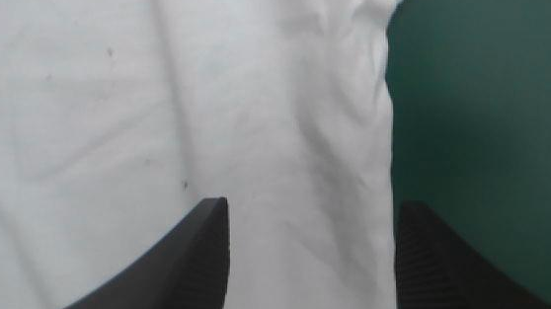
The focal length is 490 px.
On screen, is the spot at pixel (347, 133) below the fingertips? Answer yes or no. No.
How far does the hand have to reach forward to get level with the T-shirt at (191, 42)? Approx. 0.07 meters.
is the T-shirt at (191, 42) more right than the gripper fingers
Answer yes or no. No.
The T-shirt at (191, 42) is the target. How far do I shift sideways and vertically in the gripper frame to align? Left by 0.04 meters, then up by 0.03 meters.
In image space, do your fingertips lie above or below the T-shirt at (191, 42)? Below.
